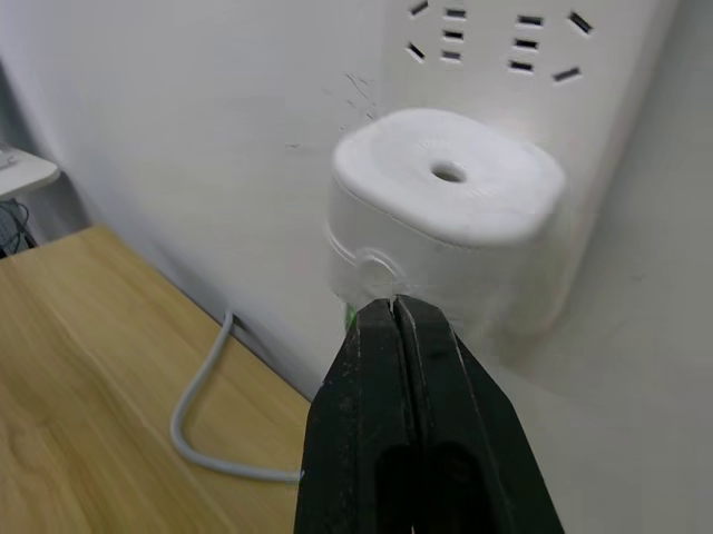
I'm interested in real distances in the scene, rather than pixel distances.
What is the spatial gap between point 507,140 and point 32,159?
0.929m

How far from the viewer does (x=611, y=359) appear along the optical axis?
16.0 cm

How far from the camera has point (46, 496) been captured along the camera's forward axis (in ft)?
0.876

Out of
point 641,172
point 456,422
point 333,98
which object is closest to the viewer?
point 456,422

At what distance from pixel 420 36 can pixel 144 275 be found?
0.387 m

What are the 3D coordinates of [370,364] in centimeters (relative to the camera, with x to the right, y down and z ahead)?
(0.2, 1.6, 7.2)

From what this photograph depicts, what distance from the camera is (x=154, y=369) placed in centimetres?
34.5

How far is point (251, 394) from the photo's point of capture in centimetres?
32.8

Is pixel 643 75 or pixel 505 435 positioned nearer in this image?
pixel 505 435

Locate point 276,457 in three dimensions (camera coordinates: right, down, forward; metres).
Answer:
(-0.053, 0.130, 0.291)

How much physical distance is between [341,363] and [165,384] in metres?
0.308

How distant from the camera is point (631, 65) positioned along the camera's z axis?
0.345ft

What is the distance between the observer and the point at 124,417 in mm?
311

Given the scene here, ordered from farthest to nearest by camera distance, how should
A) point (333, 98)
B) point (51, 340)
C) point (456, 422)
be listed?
point (51, 340) → point (333, 98) → point (456, 422)

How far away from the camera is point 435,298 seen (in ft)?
0.335

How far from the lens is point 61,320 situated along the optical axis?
386 millimetres

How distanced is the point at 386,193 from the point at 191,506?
0.255 metres

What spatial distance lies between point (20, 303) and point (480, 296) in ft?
1.505

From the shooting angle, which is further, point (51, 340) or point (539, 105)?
point (51, 340)

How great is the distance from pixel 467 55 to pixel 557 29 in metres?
0.027

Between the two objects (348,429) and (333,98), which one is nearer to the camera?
(348,429)

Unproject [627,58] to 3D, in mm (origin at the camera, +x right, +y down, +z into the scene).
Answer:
(67, -51, 105)

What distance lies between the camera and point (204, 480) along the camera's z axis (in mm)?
277
